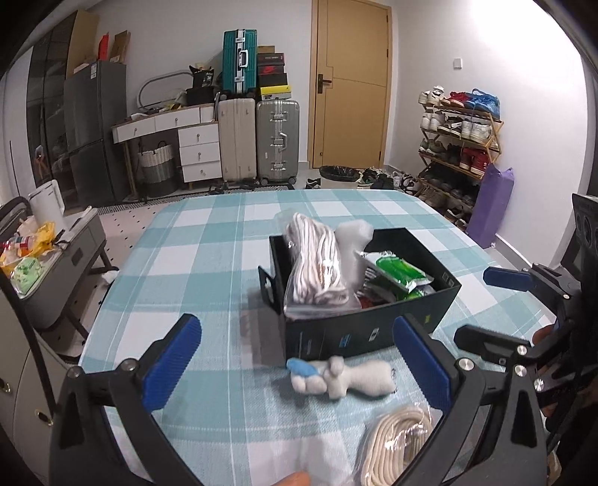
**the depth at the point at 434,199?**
about 161.6 cm

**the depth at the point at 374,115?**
about 215.9 cm

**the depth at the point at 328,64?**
about 175.7 cm

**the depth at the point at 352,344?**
about 18.9 cm

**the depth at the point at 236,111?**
about 152.0 cm

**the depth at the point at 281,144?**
about 172.7 cm

